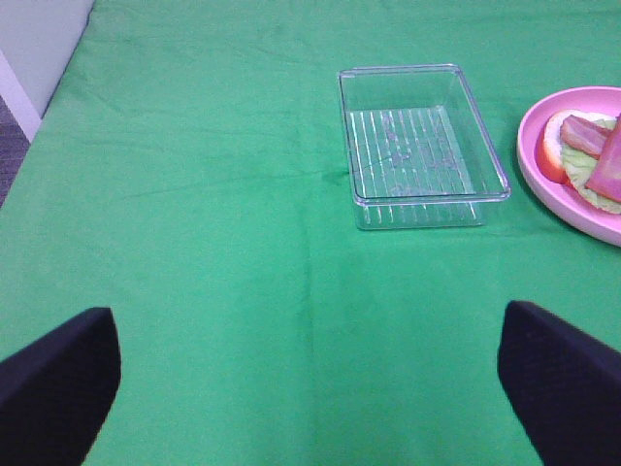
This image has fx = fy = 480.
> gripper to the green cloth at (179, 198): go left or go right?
left
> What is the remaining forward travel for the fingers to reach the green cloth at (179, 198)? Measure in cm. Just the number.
34.6
